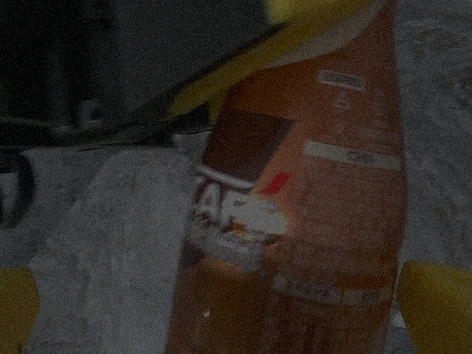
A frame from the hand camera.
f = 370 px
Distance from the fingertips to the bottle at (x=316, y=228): 31 millimeters.
